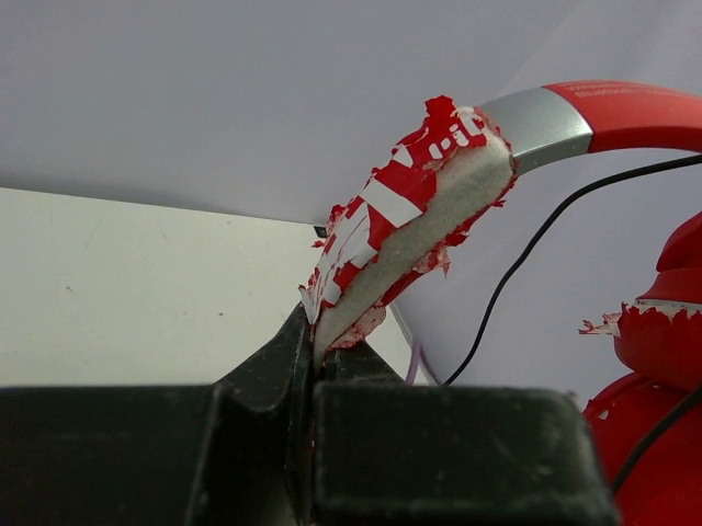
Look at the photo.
camera to point 17,427 distance pls
(in cm)
Answer:
3
camera to point 292,210 distance pls
(in cm)
Answer:
89
camera to point 395,105 distance pls
(in cm)
Answer:
76
camera to point 439,147 distance pls
(in cm)
Answer:
8
camera to point 33,43 distance pls
(in cm)
Answer:
47
camera to point 501,283 distance pls
(in cm)
Answer:
81
What's the straight distance from point 395,105 over to point 33,43, in cm?
Answer:
52
